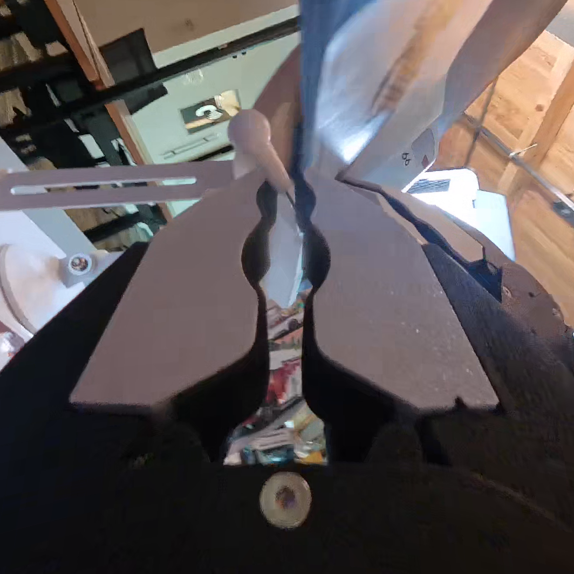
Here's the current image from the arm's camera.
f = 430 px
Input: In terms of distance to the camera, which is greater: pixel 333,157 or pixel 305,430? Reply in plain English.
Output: Pixel 305,430, it's more distant.
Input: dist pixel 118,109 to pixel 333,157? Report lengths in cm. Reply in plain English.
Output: The distance is about 159.1 centimetres.
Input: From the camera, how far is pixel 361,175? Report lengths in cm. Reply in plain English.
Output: Depth: 24.2 centimetres.
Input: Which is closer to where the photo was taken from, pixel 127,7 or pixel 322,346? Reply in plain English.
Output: Pixel 322,346, by the look of it.
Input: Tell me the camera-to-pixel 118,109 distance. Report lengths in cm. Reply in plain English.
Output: Maybe 149.8 centimetres.
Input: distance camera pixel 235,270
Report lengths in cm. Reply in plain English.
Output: Close to 8.9 centimetres.
